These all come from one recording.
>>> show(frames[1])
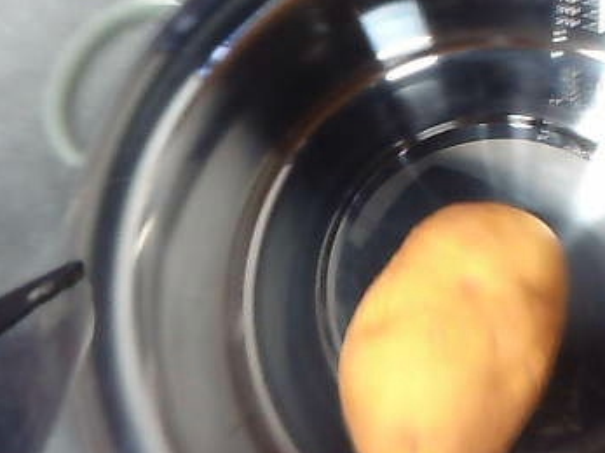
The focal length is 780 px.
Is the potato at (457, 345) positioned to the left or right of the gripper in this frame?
Right.
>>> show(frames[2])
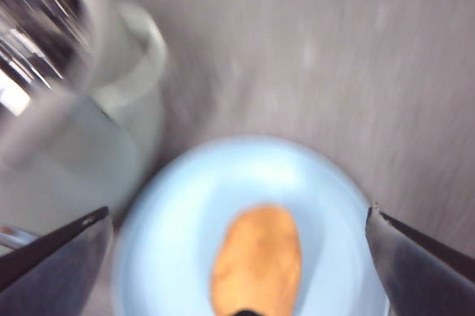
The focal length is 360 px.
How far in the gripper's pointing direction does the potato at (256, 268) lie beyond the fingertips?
7.4 cm.
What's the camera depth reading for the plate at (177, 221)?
30.8 cm.
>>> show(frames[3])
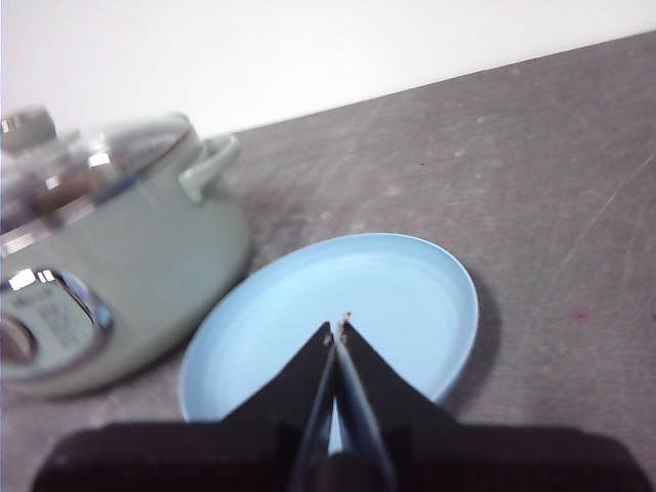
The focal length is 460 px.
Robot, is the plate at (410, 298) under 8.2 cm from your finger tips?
No.
